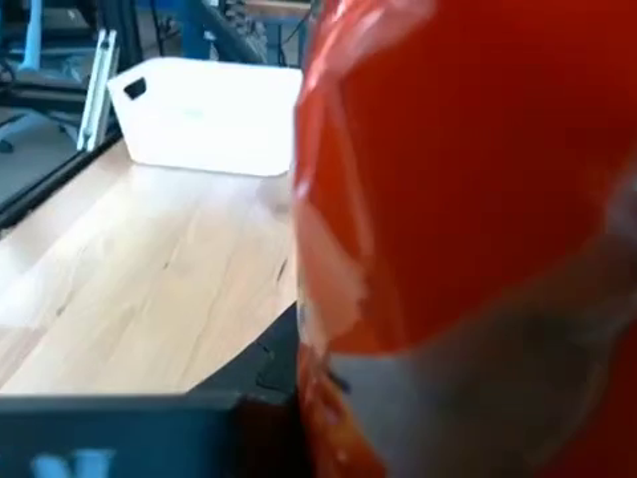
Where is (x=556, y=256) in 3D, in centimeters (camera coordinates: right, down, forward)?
(2.6, 0.2, 4.6)

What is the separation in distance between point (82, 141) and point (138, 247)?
0.701 ft

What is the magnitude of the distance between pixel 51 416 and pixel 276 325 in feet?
0.157

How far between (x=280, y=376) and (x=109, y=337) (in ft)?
0.814

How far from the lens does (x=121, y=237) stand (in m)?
0.363

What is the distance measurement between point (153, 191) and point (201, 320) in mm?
190

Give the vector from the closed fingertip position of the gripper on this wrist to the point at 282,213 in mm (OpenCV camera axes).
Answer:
(-48, -43, 302)

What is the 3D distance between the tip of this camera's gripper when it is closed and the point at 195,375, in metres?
0.180

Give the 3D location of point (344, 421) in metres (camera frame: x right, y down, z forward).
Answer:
(0.003, 0.024, 0.058)

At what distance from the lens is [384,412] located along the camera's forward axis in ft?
0.180

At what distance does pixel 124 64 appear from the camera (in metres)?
0.529

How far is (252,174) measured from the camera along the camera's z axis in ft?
1.547

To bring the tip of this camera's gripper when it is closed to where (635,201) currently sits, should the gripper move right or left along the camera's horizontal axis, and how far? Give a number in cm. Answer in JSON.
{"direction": "right", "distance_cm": 1.9}

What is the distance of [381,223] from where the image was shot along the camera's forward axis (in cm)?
5.1

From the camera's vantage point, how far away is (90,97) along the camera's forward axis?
1.631 ft

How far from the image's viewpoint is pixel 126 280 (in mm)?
319

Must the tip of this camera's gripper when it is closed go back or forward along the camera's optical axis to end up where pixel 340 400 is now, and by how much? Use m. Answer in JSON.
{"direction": "back", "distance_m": 0.051}

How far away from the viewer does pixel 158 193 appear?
0.427m

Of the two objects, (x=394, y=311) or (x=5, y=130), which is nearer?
(x=394, y=311)

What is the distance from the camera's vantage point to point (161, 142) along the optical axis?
45.8 cm

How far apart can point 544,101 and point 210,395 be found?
4.3cm

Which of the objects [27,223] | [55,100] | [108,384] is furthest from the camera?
[55,100]

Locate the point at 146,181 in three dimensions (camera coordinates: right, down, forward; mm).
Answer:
(-174, -59, 446)

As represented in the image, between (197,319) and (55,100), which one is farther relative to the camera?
(55,100)

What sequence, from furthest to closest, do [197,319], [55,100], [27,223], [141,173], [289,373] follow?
[55,100]
[141,173]
[27,223]
[197,319]
[289,373]

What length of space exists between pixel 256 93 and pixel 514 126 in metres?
0.535
